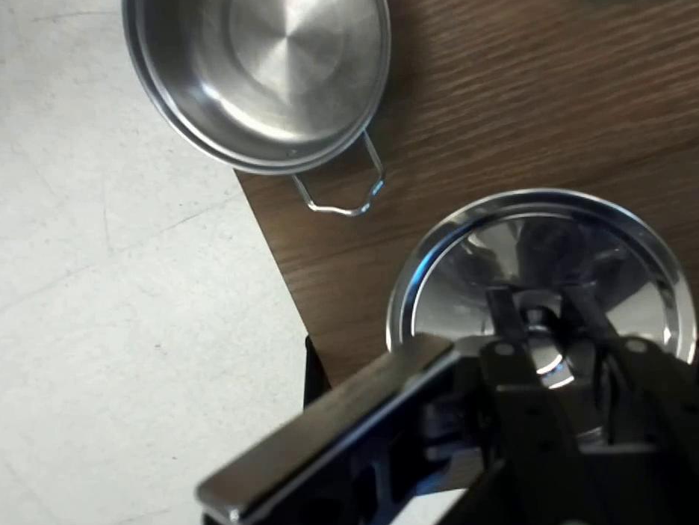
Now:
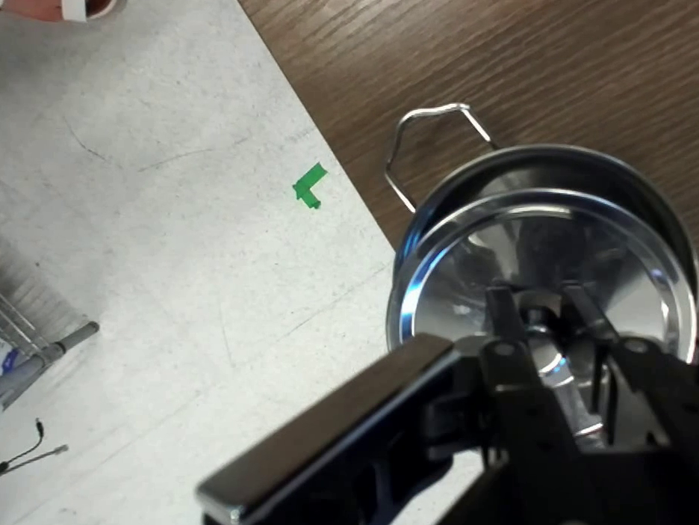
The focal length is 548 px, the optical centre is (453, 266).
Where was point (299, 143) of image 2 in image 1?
hidden
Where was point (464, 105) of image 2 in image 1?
out of view
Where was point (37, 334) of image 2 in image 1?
out of view
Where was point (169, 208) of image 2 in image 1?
[62, 68]
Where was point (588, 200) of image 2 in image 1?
moved
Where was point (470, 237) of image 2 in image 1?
moved
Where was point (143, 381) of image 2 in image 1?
[9, 251]
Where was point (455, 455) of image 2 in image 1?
moved
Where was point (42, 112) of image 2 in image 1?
out of view
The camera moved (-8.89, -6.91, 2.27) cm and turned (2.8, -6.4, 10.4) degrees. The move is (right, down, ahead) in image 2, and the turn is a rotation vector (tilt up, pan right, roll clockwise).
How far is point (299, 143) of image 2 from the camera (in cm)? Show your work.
In image 1: hidden, so can't triangulate
Depth by eye: about 92.1 cm
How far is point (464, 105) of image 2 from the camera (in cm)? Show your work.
In image 1: out of view, so can't triangulate
Depth by eye: about 18.7 cm
